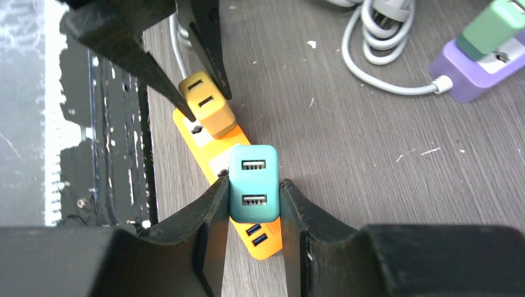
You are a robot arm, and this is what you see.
- Quick question, how long is the teal USB adapter at column 254, row 160 in centimeters? Return JSON.
- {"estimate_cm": 3.9}
- How wide is the plug at column 210, row 108 where the fingers would close on it in centimeters? Return JSON.
- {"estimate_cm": 2.6}
- How broad is the teal USB adapter at column 254, row 160 in centimeters? Return JSON.
- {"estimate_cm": 2.4}
